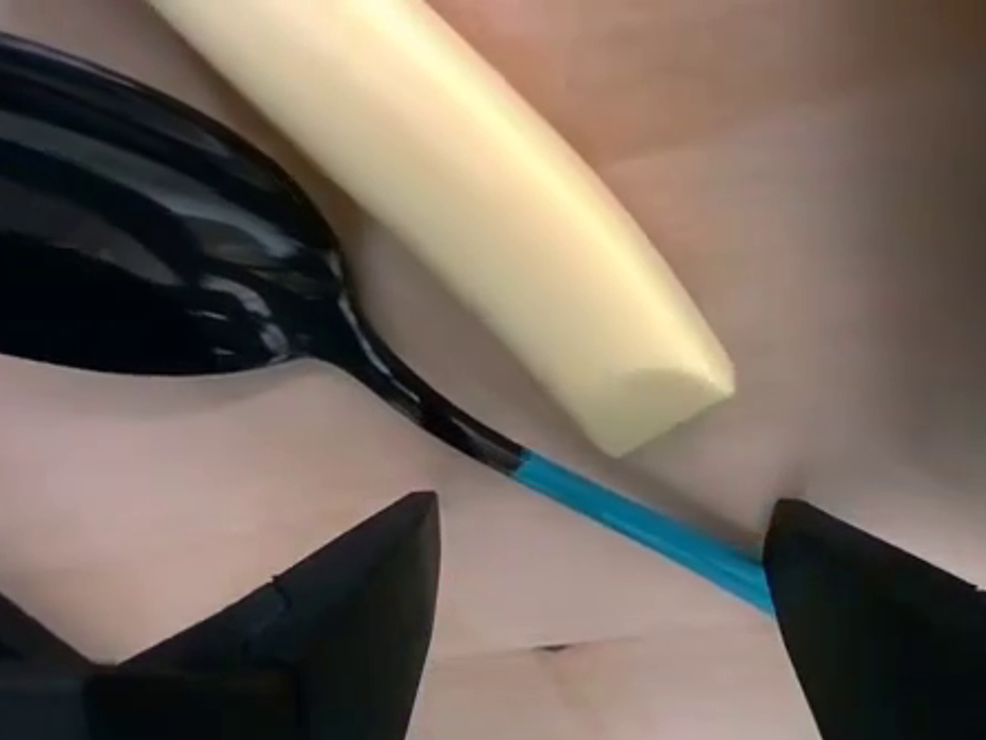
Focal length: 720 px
fingertips—the pale yellow handle at pixel (366, 78) distance?
Around 7.1 cm
